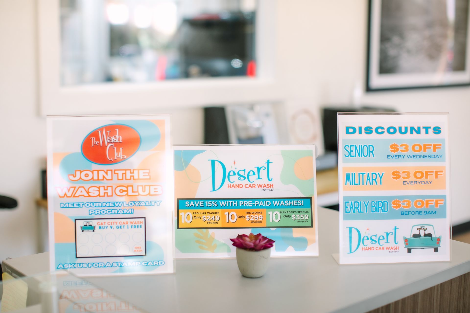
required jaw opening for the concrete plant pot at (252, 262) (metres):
0.06
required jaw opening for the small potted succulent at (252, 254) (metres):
0.08
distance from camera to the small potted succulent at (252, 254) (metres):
1.23
